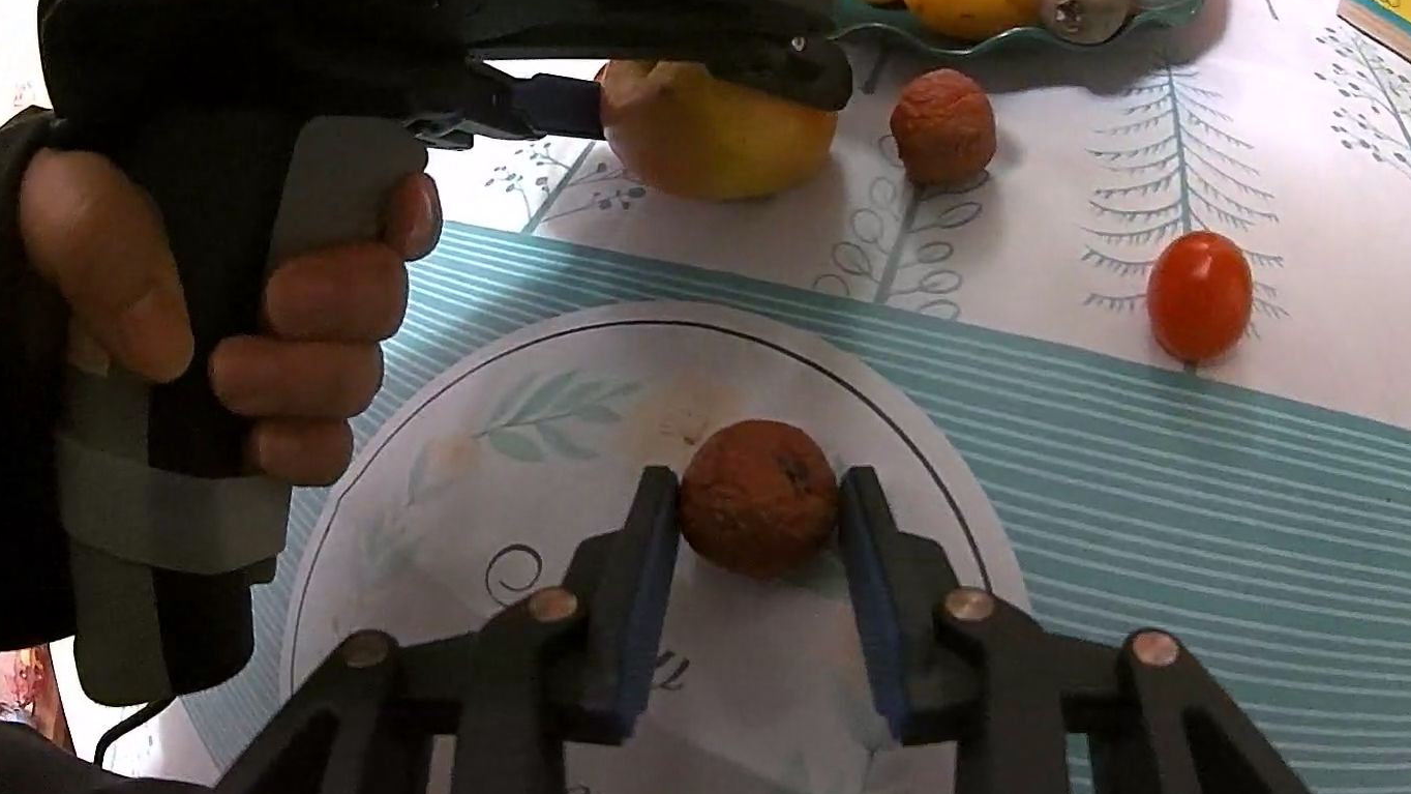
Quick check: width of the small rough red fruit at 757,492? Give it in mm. around 30 mm
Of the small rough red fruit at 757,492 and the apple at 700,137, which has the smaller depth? the small rough red fruit
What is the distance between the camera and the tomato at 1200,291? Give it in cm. around 11.2 cm
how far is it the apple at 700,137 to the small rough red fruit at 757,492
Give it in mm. around 93 mm
